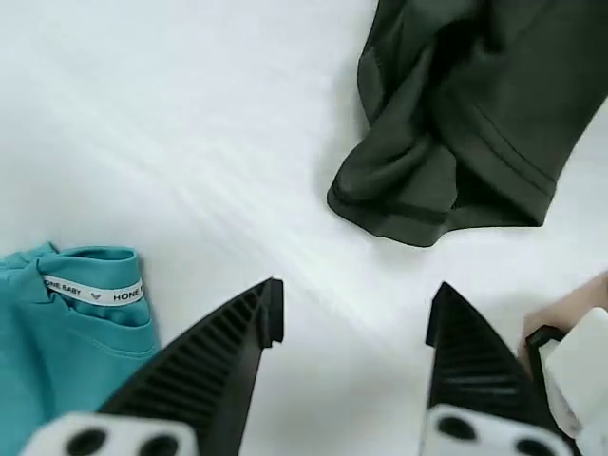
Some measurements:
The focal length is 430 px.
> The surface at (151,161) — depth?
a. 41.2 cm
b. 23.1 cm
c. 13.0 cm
b
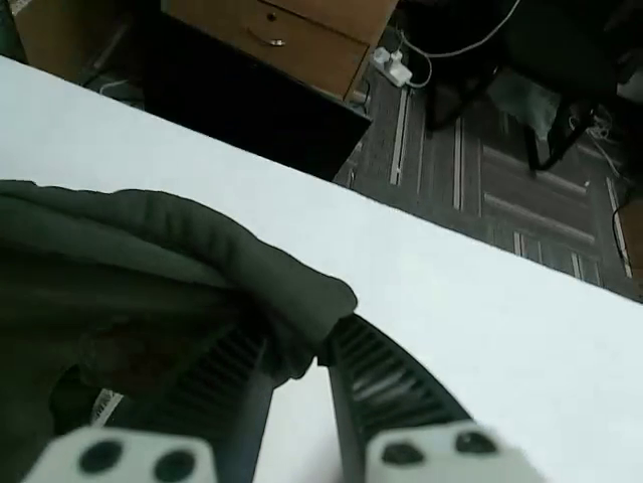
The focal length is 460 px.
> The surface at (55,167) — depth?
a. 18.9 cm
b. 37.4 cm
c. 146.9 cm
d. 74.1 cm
b
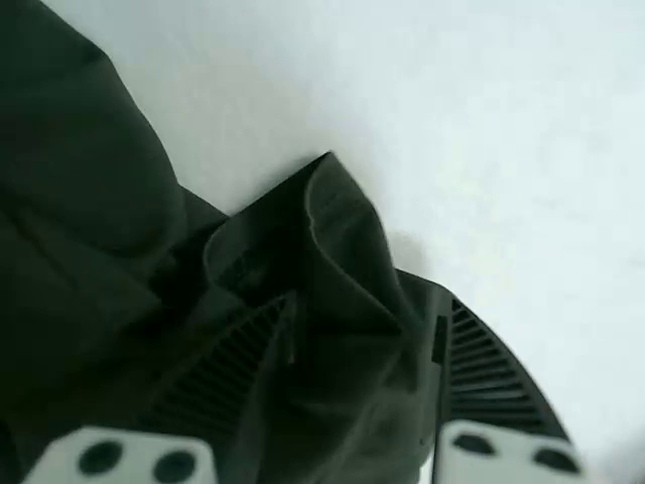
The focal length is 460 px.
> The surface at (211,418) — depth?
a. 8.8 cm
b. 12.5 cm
a
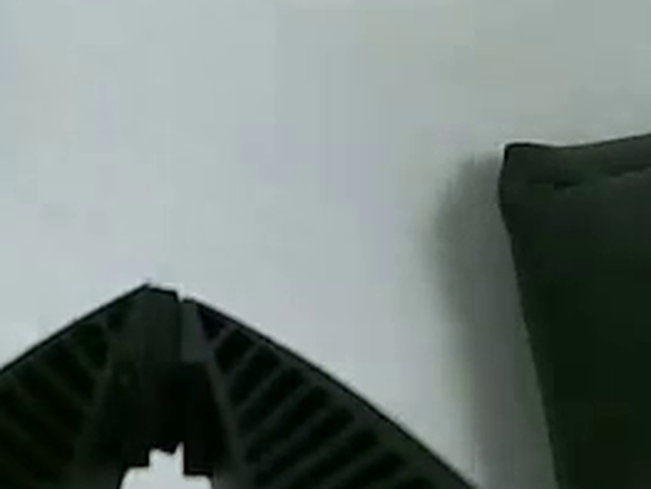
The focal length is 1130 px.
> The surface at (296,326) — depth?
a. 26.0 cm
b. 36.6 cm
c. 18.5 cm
c
